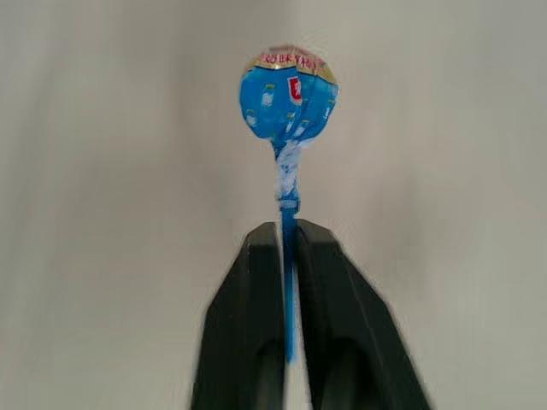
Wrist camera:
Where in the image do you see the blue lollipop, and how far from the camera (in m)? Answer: (288, 94), 0.090 m
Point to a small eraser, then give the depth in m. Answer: I can't spot any small eraser.
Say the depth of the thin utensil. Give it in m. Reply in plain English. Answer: I'd need a view that shows the thin utensil, and this one doesn't.
